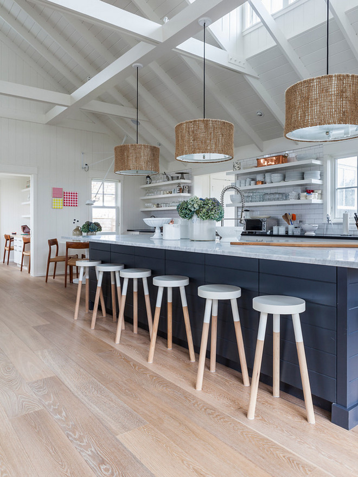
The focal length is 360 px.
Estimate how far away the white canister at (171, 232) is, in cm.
352.0
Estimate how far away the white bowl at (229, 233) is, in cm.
321.1
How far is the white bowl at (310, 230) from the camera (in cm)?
516.0
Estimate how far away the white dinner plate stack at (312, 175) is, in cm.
523.4
